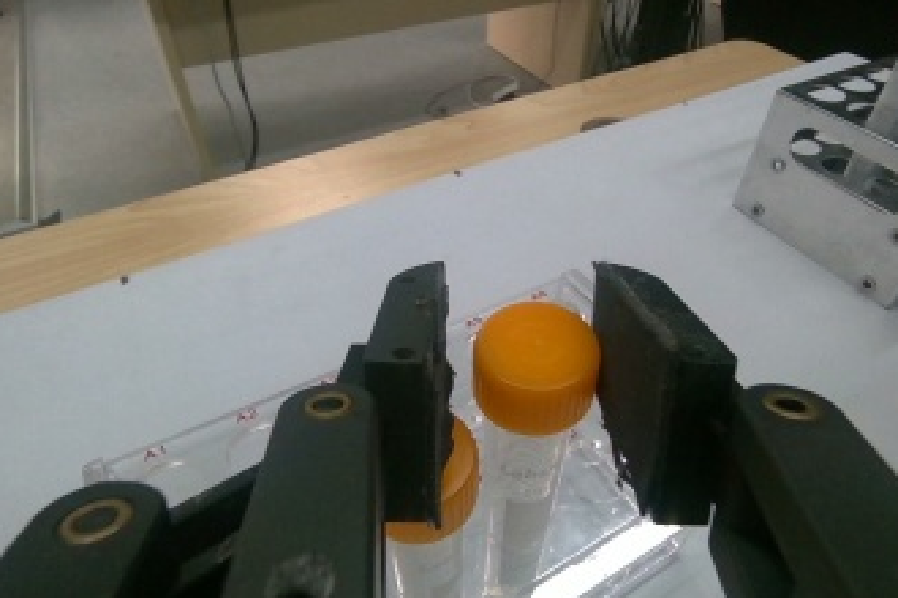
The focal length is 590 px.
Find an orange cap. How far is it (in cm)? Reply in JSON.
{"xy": [537, 349], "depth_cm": 10.0}
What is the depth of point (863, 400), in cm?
25.1
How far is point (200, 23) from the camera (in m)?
1.261
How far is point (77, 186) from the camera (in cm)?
158.8
